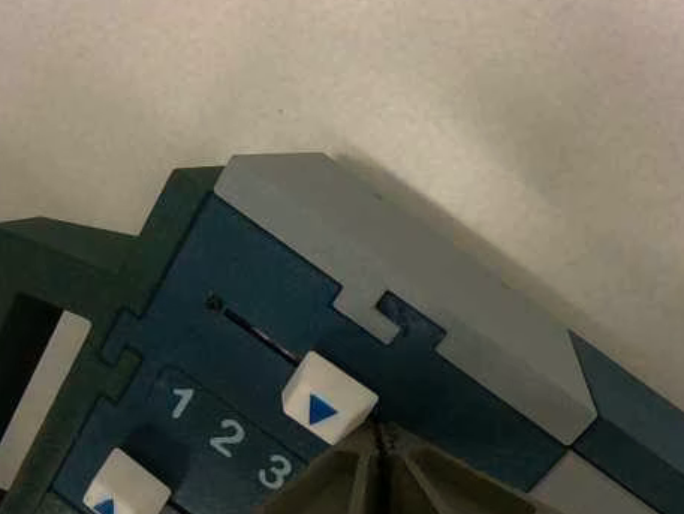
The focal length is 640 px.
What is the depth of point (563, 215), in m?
0.21
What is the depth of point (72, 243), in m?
0.17
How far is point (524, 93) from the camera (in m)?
0.20
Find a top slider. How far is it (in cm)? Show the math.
Position in the image: (331, 397)
Edge pixels: (290, 376), (359, 423)
Size in pixels = sqrt((359 - 290)**2 + (423 - 376)**2) = 83 px
Physical size ~ 1.8 cm
Depth = focal length * physical size / size in pixels = 640 * 1.8 / 83 = 13.9 cm
